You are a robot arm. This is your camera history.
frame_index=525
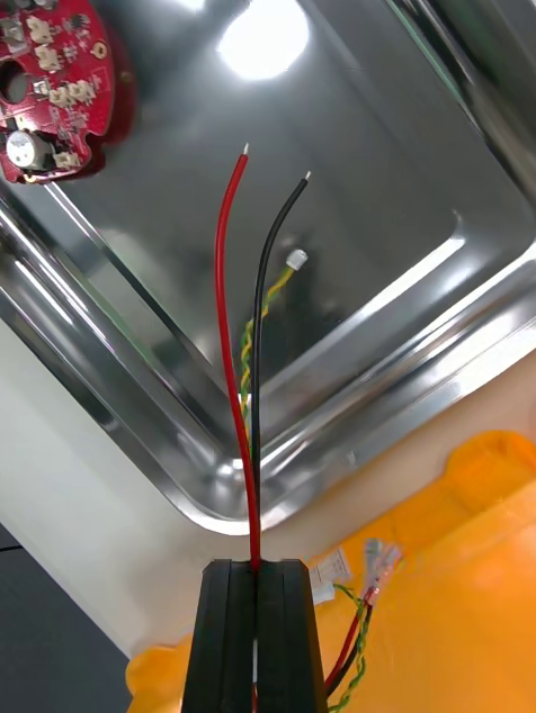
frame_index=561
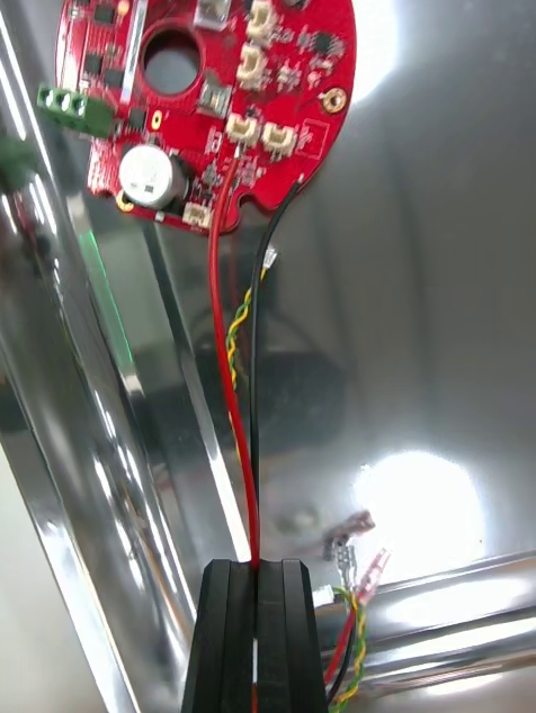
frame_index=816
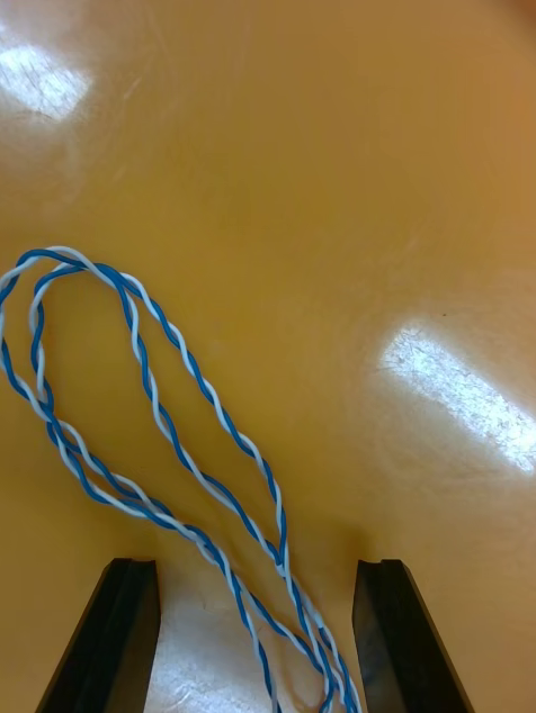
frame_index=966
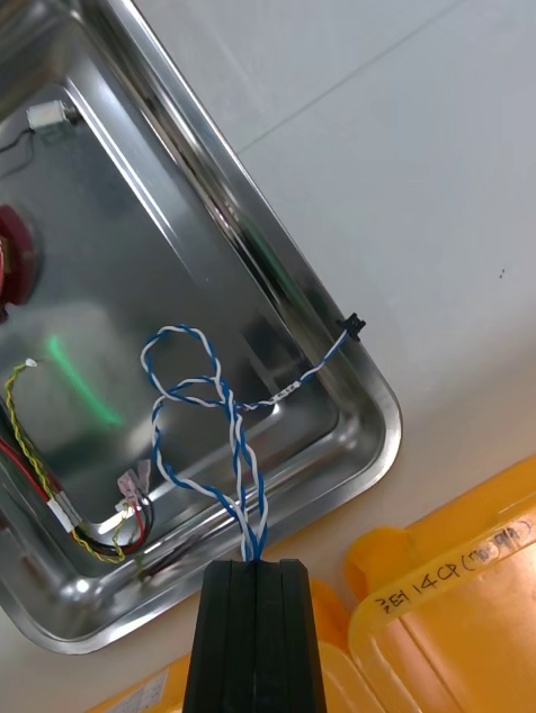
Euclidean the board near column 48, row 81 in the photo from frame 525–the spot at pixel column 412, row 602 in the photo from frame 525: 0.340 m.
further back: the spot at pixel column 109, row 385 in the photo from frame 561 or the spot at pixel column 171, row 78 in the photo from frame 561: The spot at pixel column 109, row 385 in the photo from frame 561.
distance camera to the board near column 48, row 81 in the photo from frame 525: 0.202 m.
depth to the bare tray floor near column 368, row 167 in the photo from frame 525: 0.215 m.
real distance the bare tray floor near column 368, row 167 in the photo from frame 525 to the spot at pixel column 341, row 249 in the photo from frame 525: 0.040 m.
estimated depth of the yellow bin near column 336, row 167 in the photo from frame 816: 0.092 m.
